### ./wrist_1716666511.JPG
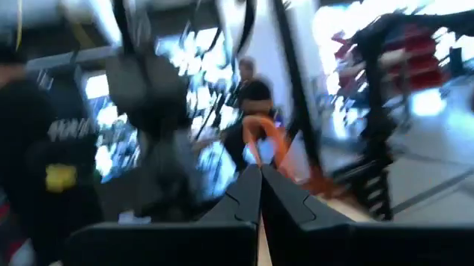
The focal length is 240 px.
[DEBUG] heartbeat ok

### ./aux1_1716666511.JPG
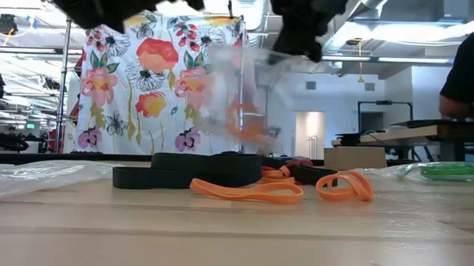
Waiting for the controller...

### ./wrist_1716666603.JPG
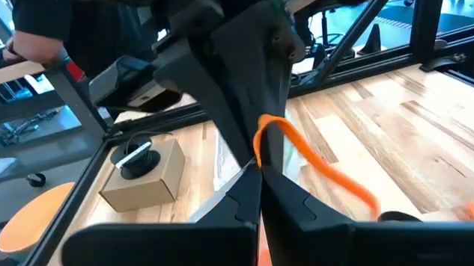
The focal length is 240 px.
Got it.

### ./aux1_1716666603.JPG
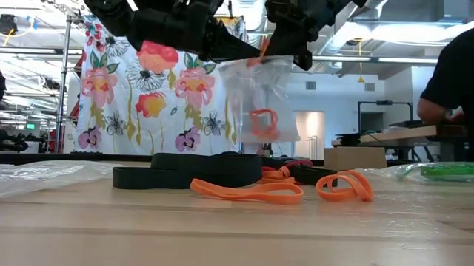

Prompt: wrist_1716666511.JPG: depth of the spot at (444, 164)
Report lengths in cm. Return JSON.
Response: {"estimate_cm": 223}

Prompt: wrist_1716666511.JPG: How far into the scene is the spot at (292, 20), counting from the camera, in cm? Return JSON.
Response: {"estimate_cm": 61}

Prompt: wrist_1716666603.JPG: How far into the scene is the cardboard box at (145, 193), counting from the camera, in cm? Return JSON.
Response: {"estimate_cm": 37}

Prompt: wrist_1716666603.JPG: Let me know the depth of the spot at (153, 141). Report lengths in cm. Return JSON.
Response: {"estimate_cm": 55}

